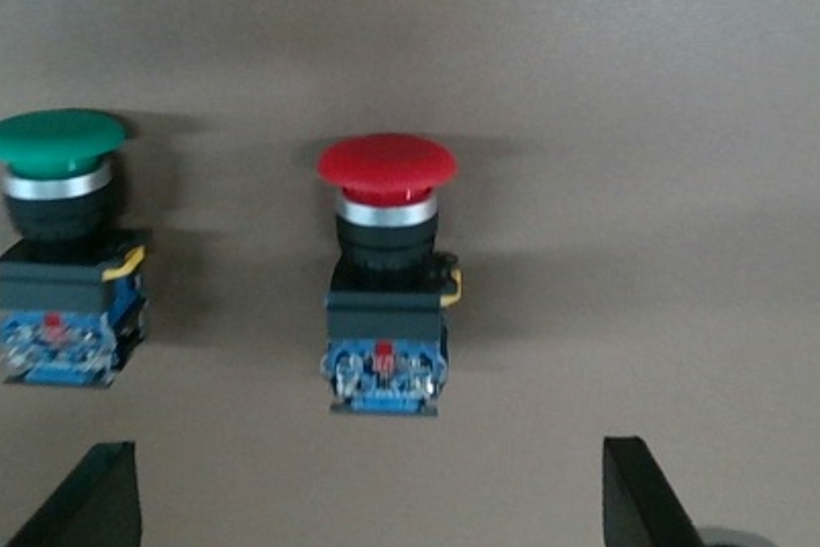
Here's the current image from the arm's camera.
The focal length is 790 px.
(1) Range to the green-capped button near (54,143)? (in centimetres)
Solution: 21.9 centimeters
(2) Range to the red button near (384,168)? (in centimetres)
Solution: 22.1 centimeters
(3) Determine the left-right offset of the green-capped button near (54,143) from the fingertips. (in centimetres)
Solution: left: 9.1 centimeters
(4) Gripper needs to face the red button near (384,168). What's the shift across and up/down? (in centimetres)
Solution: right: 0.1 centimeters and up: 5.2 centimeters
